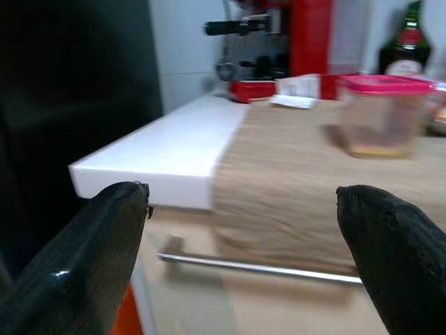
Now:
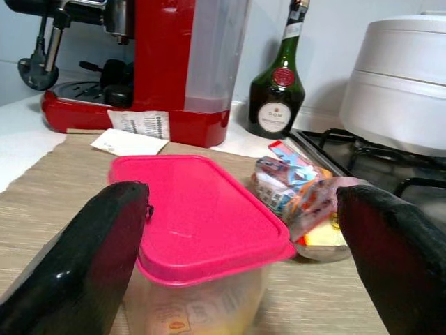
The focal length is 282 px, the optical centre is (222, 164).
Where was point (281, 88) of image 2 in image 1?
[408, 47]
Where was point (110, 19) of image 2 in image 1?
[270, 24]
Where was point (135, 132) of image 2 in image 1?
[293, 95]
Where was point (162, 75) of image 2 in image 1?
[310, 52]
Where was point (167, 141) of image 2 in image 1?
[315, 99]
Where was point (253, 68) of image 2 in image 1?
[377, 38]
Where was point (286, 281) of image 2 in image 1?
[426, 141]
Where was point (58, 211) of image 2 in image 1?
[273, 126]
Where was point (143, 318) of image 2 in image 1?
[345, 142]
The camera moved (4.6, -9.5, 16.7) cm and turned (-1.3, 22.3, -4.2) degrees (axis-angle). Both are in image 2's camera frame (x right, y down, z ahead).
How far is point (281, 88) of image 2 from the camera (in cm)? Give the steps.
In image 1: (408, 47)
Lens distortion: small
Without the rotation = (408, 47) rotated by (1.3, -22.3, 4.2) degrees = (285, 66)
Shift in y = 66 - 88 = -22 px
Pixels from centre = 66 - 164 = -98 px
Depth = (focal length * move down - pixels from centre * move ahead) / shift = (282 * (-9.5) - (-98) * 16.7) / (-22) = (-2679 - (-1636.6)) / (-22) = -1042.4 / (-22) = 47.4 cm
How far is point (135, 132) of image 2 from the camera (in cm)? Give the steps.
In image 1: (293, 95)
Lens distortion: small
Without the rotation = (293, 95) rotated by (1.3, -22.3, 4.2) degrees = (187, 91)
Shift in x = 187 - 135 = 52 px
Pixels from centre = 187 - 222 = -35 px
Depth = (focal length * move right - pixels from centre * move ahead) / shift = (282 * 4.6 - (-35) * 16.7) / 52 = (1297.2 - (-584.5)) / 52 = 1881.7 / 52 = 36.2 cm
